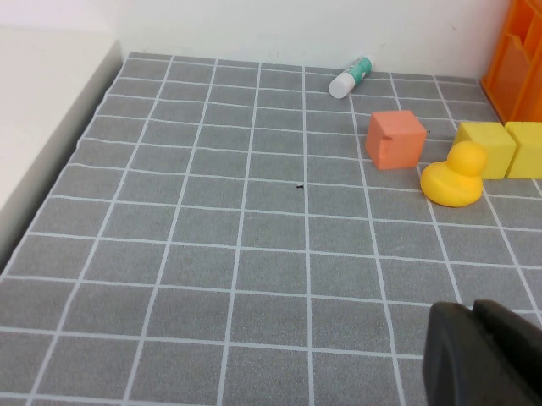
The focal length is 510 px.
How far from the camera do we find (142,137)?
49.9 centimetres

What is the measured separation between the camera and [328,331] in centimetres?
33.6

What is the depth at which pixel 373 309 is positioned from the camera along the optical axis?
35.3 centimetres

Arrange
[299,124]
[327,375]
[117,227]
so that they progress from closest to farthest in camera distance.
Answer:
[327,375], [117,227], [299,124]

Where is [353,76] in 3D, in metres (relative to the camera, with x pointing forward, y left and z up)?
(0.586, -0.099, 0.151)

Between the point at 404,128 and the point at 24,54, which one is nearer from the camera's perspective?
the point at 404,128

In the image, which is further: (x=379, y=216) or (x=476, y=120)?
(x=476, y=120)

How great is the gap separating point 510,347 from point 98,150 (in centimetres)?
44.3

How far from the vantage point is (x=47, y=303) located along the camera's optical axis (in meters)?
0.343

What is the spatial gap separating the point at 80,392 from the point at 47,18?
494 millimetres

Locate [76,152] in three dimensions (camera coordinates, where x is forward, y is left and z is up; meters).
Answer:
(0.475, 0.176, 0.051)

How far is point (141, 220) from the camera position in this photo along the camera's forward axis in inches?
16.09

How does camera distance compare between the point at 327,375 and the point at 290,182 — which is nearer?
the point at 327,375

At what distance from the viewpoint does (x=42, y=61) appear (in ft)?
1.899

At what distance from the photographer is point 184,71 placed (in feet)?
1.999

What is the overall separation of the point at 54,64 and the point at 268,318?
40.8 centimetres

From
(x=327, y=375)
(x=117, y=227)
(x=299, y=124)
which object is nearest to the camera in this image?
(x=327, y=375)

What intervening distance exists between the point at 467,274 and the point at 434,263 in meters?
0.024

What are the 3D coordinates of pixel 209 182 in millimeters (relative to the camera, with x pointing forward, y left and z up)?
(451, 51, 23)

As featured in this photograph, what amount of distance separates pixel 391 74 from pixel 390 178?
0.727 feet

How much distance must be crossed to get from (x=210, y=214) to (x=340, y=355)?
0.524 ft

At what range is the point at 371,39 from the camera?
611 millimetres

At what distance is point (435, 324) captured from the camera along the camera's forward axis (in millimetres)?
106
